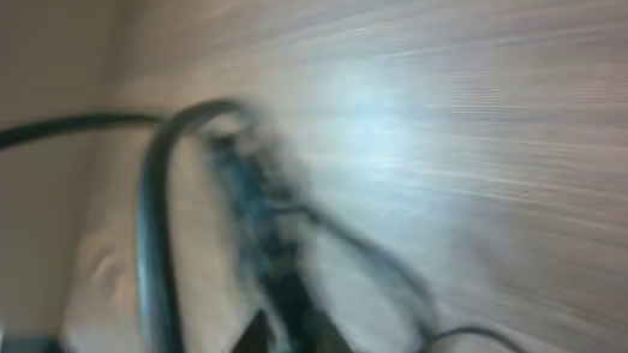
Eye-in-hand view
the spot at (387, 124) distance to camera	32.5 centimetres
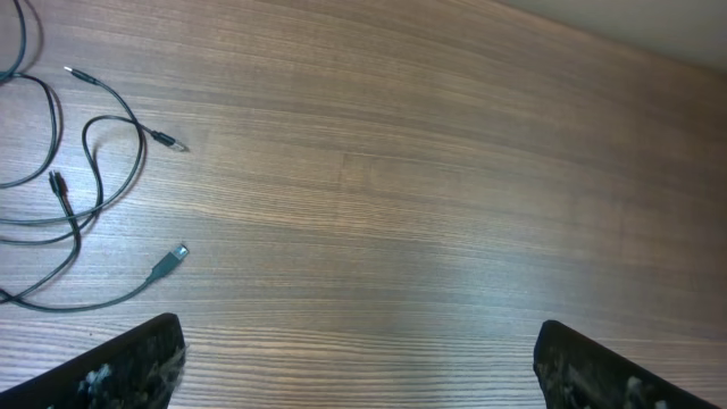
the spot at (519, 281) distance to camera	53.1 centimetres
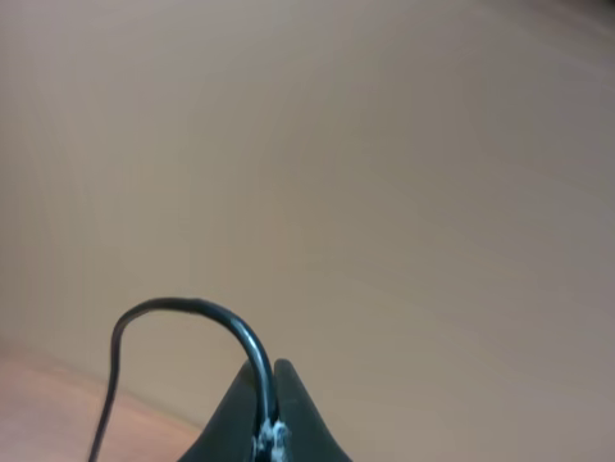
the spot at (396, 90) distance to camera	49.2 centimetres
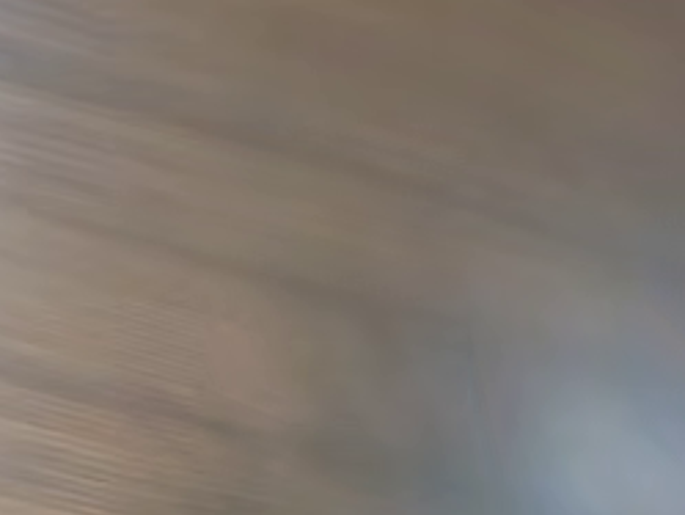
the spot at (334, 323) distance to camera	31.3 centimetres
